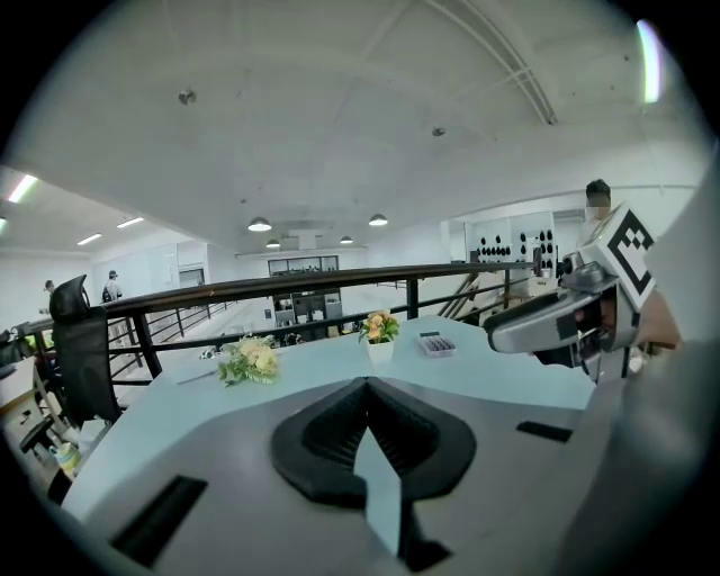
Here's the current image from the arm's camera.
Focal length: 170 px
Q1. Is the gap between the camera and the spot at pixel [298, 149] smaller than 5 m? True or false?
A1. True.

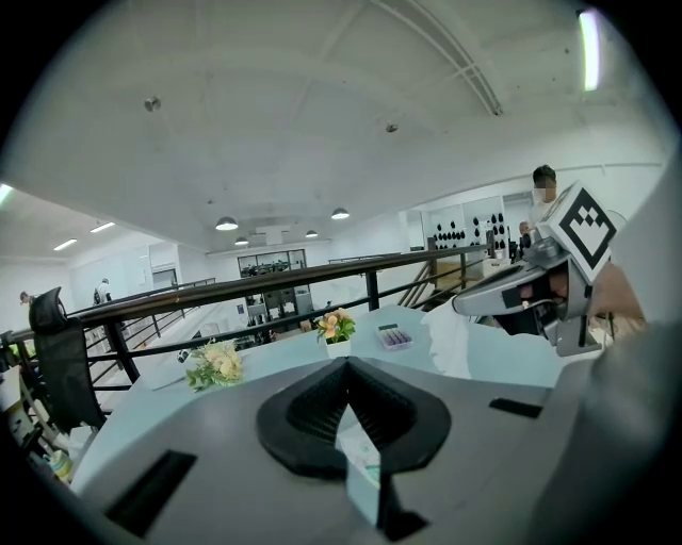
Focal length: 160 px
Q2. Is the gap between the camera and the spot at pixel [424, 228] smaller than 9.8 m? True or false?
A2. True.

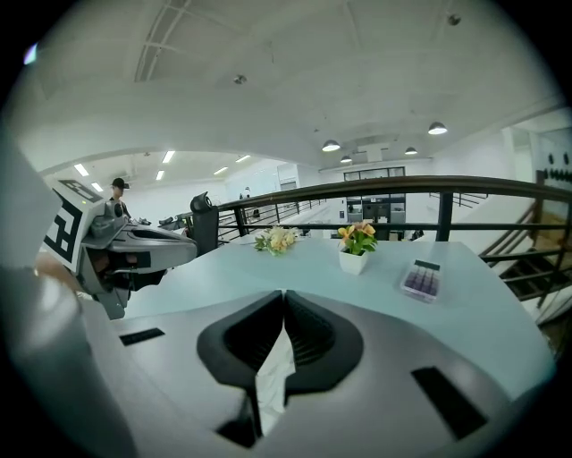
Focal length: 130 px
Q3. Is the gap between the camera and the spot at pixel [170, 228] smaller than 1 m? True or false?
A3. False.

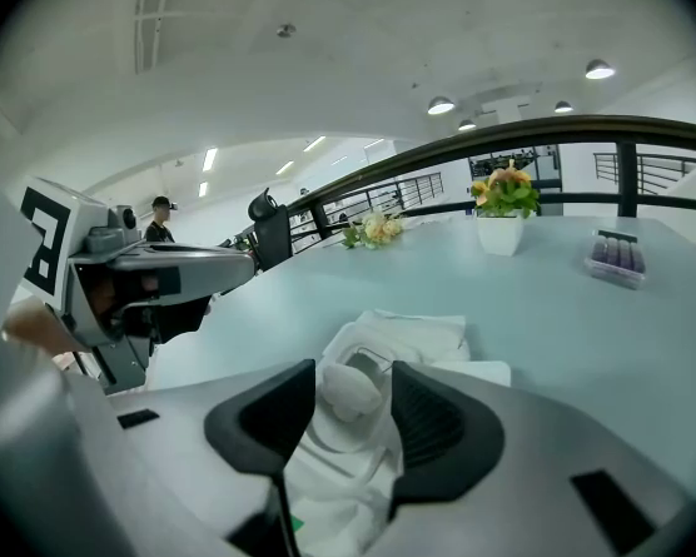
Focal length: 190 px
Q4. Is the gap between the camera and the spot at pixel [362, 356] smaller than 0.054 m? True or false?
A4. False.

